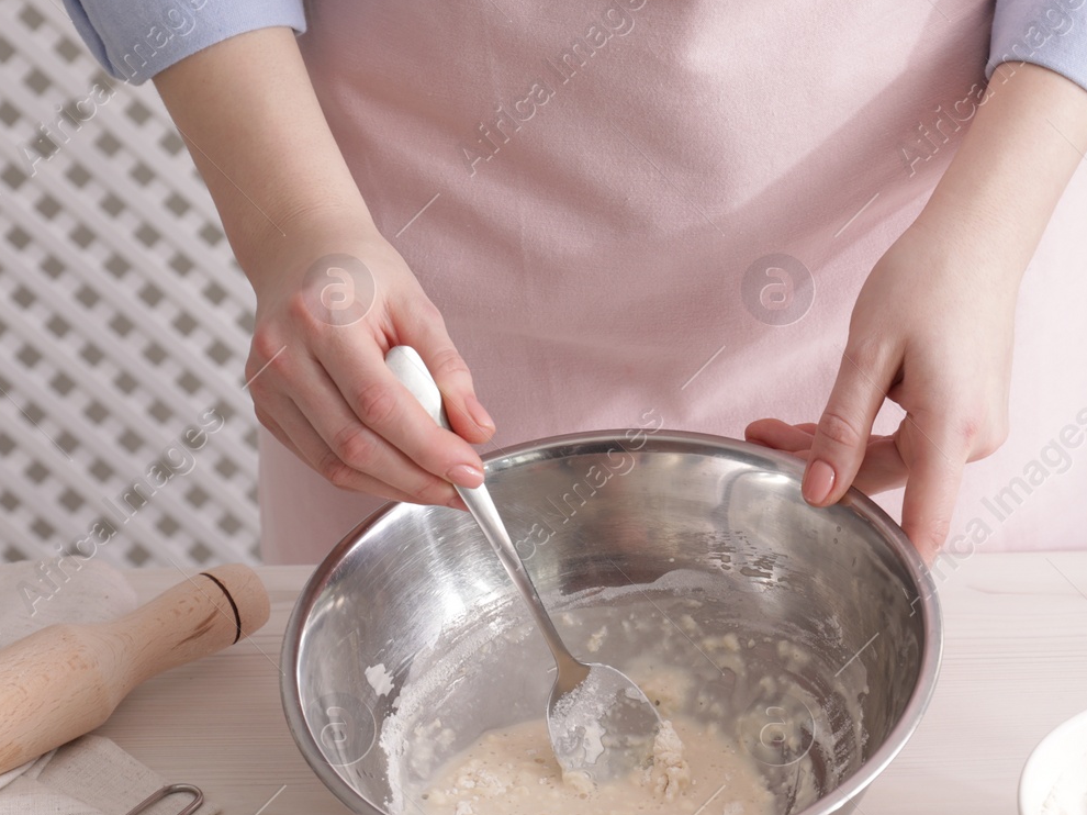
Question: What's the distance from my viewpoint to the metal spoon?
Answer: Somewhere near 917 mm.

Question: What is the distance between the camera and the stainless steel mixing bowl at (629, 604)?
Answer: Depth: 974 mm.

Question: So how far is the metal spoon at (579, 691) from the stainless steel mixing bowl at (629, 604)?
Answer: About 71 mm, straight-line.

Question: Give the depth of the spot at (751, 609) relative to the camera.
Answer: The spot at (751, 609) sits about 951 mm away.

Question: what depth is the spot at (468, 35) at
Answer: The spot at (468, 35) sits about 992 mm away.

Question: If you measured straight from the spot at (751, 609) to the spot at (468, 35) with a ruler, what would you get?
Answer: I'd say 293 mm.

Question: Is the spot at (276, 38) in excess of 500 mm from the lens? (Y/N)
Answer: Y.

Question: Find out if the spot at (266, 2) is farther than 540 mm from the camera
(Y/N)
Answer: Y.

